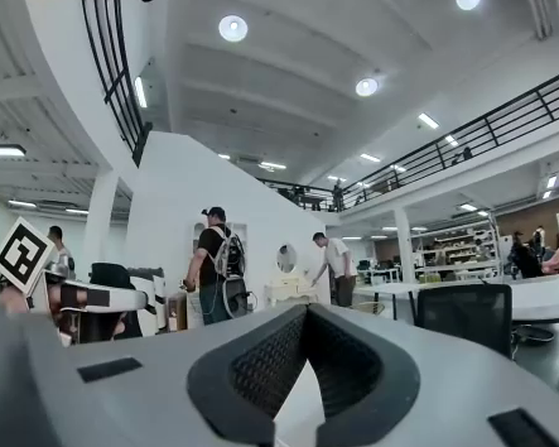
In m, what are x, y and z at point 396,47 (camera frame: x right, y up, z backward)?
(2.864, 4.558, -3.118)

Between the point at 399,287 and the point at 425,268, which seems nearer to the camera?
the point at 399,287

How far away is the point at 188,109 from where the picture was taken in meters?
6.069

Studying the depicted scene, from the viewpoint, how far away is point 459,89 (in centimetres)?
282.7

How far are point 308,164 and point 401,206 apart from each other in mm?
5570

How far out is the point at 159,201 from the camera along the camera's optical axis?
332.0 cm

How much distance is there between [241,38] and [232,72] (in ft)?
7.946

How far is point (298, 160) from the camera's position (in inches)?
346.60

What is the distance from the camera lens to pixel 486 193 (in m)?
3.278

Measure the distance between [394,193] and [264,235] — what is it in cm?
351.7

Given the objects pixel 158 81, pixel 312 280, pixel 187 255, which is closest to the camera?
pixel 187 255

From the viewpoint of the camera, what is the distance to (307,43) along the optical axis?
12.213 ft

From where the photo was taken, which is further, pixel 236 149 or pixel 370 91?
pixel 236 149

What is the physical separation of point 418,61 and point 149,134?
7066 mm

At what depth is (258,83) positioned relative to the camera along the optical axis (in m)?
5.101

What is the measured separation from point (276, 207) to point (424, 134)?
20.414 feet

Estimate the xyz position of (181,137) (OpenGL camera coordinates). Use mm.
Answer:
(-2207, 1843, -3778)

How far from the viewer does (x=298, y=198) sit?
21.857ft

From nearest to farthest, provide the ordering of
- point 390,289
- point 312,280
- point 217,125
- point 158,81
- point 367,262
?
point 390,289 → point 312,280 → point 158,81 → point 217,125 → point 367,262

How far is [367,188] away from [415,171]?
163.8cm

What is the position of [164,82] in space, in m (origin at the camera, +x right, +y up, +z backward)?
(-3.585, 4.061, -4.488)

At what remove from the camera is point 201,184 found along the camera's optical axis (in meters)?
3.636

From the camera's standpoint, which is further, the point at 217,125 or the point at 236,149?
the point at 236,149
